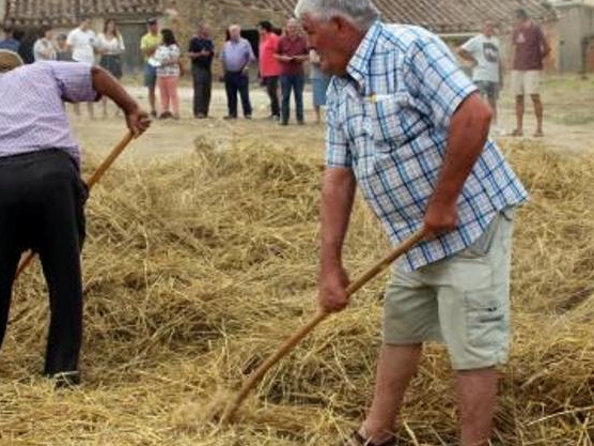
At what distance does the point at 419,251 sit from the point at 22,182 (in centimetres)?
162

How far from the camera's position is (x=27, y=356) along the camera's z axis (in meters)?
4.14

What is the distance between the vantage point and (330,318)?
391cm

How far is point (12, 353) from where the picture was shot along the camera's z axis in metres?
4.17

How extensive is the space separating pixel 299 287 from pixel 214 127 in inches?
340

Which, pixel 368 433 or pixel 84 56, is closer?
pixel 368 433

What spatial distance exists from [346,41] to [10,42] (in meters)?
12.3

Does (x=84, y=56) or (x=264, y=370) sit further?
(x=84, y=56)

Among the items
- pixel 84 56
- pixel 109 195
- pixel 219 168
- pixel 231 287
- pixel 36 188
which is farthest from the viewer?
pixel 84 56

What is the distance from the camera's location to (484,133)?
2.58 metres

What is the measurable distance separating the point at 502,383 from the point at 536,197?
3521 mm

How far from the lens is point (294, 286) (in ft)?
16.4

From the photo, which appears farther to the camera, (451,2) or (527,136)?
(451,2)

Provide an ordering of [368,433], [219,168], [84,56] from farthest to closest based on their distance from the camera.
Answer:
[84,56] → [219,168] → [368,433]

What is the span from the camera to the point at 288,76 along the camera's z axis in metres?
13.7

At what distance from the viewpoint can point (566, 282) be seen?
476 cm

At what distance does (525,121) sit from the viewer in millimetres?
14346

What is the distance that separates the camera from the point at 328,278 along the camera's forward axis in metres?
2.94

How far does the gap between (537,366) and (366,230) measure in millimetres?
2619

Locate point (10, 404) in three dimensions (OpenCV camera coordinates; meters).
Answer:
(-1.01, 0.64, 3.35)

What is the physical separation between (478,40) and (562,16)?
24.1 metres

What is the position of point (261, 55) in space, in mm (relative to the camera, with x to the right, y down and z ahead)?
(-549, -2565, 14803)

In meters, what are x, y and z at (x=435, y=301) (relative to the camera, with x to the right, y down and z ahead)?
(0.41, 0.23, 2.93)
